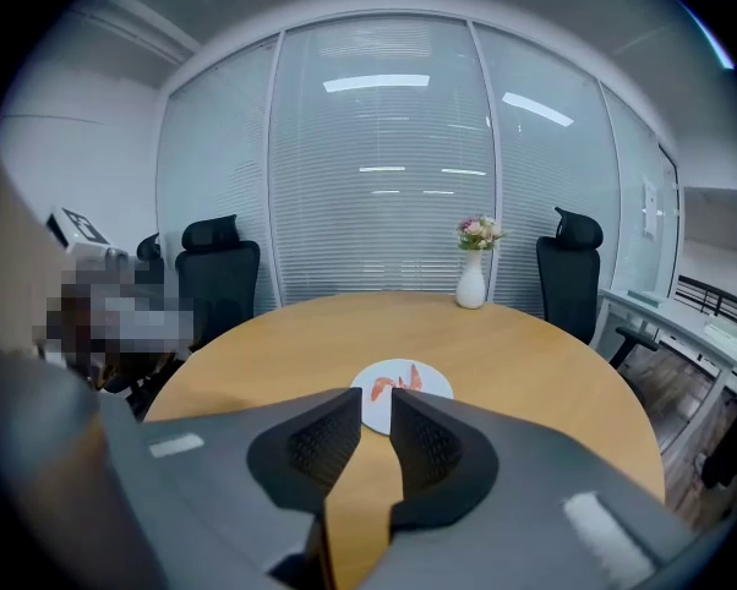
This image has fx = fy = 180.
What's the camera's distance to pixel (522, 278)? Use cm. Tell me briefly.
From the viewpoint of this photo, pixel (522, 278) is 76 cm away.
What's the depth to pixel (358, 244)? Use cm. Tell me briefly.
Pixel (358, 244) appears at a camera distance of 84 cm.
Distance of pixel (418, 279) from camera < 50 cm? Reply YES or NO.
NO
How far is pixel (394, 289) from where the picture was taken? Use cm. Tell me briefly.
Pixel (394, 289) has a depth from the camera of 87 cm.
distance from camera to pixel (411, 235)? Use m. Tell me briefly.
Pixel (411, 235) sits 0.79 m from the camera.
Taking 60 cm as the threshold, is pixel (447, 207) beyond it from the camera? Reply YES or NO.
YES
